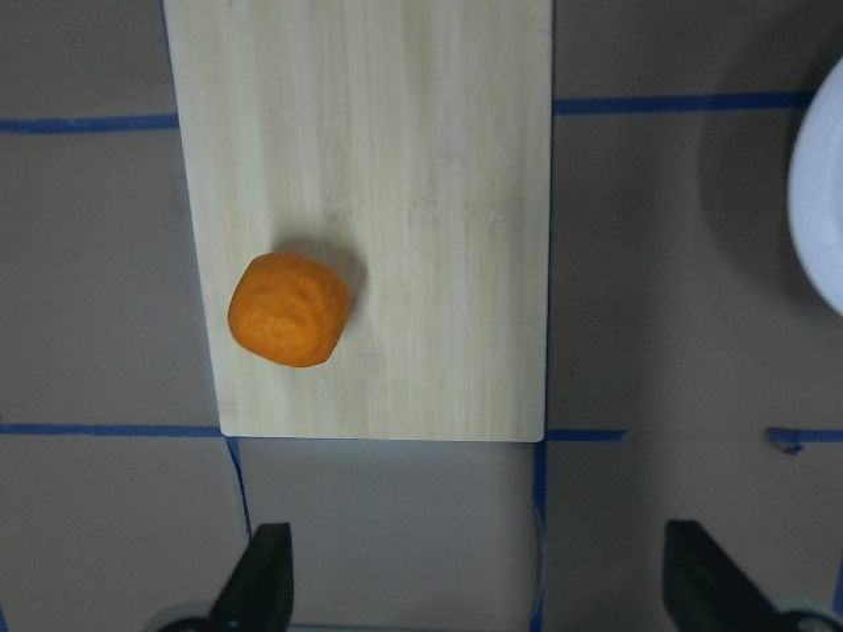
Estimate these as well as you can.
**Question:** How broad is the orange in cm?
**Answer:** 6.9 cm.

